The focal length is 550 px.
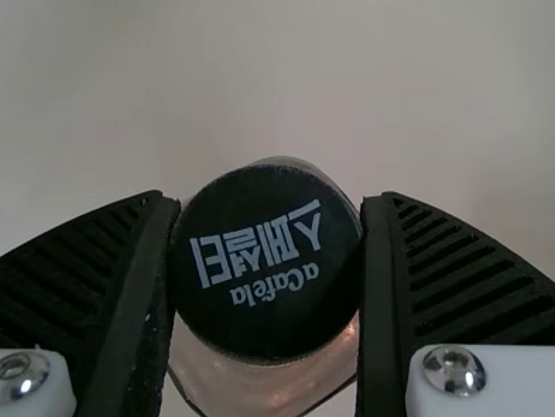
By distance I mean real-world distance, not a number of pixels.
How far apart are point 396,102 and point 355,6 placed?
0.079 m

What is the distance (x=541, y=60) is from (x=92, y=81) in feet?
0.965

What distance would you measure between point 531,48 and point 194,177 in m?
0.239

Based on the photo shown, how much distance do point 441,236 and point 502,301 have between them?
0.073 feet

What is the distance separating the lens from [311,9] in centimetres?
36.5

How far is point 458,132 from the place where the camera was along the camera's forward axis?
334 mm

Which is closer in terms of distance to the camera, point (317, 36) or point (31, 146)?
point (31, 146)

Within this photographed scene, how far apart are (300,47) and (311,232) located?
10.59 inches

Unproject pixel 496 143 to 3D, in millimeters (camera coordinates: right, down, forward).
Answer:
(135, -40, 331)

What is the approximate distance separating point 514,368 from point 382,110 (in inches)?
11.22

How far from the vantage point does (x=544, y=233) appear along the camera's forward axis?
31.2cm

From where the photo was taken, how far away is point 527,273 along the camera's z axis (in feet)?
0.301

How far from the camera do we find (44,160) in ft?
1.081

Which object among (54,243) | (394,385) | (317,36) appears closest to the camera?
(394,385)

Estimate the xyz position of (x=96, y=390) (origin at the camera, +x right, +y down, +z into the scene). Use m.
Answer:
(-0.024, 0.024, 0.076)

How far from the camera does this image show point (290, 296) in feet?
0.354

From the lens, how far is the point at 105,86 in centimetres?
34.6

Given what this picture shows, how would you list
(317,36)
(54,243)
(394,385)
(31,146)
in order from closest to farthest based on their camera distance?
1. (394,385)
2. (54,243)
3. (31,146)
4. (317,36)

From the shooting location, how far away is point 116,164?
0.328 m

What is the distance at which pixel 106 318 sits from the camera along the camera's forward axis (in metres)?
0.088

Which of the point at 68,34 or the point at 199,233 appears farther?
the point at 68,34

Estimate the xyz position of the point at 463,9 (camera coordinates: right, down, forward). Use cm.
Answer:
(13.0, -13.8, 36.5)

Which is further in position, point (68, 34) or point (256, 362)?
point (68, 34)
